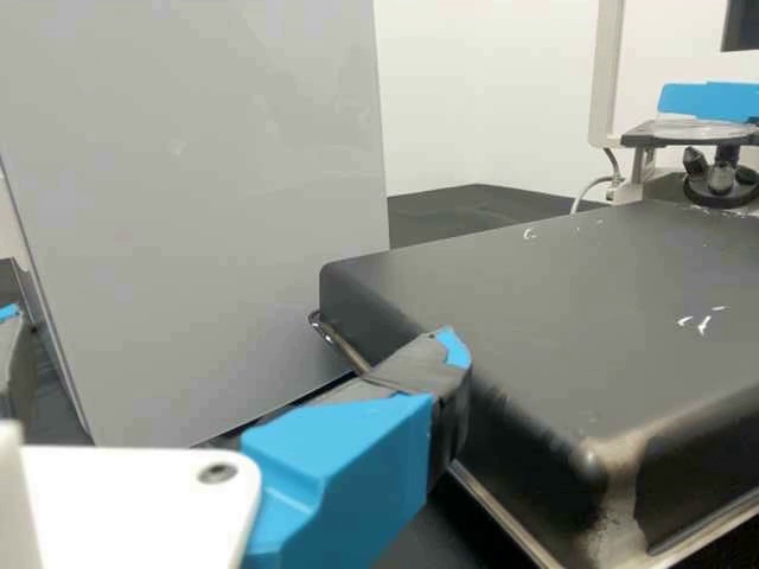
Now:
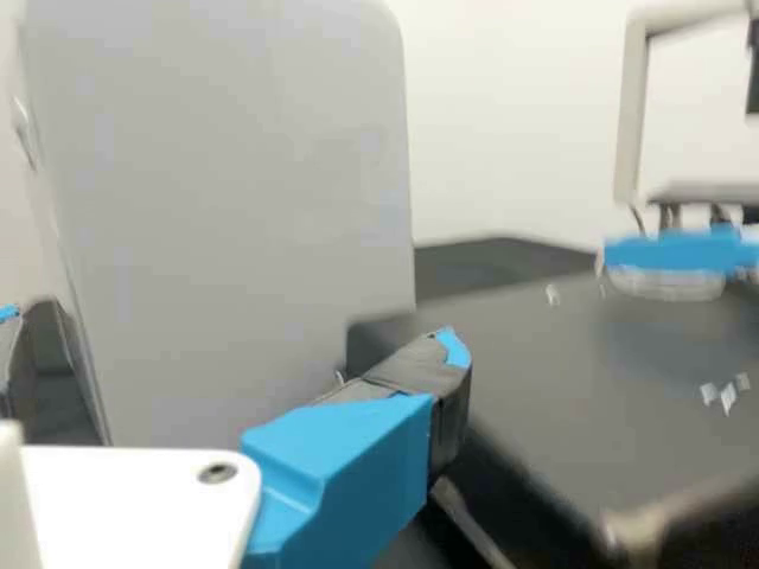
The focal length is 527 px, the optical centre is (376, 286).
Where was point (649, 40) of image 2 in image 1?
out of view
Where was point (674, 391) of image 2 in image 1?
[650, 319]
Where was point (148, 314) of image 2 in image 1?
[106, 259]
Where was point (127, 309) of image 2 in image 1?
[82, 254]
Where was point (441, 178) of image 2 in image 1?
[414, 124]
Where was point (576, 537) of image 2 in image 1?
[556, 461]
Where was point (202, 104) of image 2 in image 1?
[150, 26]
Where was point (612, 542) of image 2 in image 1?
[592, 463]
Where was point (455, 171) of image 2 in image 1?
[429, 116]
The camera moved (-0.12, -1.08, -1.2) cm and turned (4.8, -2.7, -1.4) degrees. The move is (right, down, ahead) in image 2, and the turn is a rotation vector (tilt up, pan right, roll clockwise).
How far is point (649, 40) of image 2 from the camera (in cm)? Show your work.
In image 1: out of view, so can't triangulate
Estimated depth ≈ 59.0 cm
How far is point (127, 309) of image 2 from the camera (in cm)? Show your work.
In image 1: (82, 254)
Lens distortion: small
Corrected for the turn = (82, 254) rotated by (-4.8, 2.7, 1.4) degrees = (115, 292)
Disparity in y = 292 - 309 = -17 px
Pixels from centre = 292 - 286 = 6 px
Depth = (focal length * move down - pixels from centre * move ahead) / disparity = (527 * (-1.08) - 6 * (-1.2)) / (-17) = (-569.16 - (-7.2)) / (-17) = -561.96 / (-17) = 33.1 cm
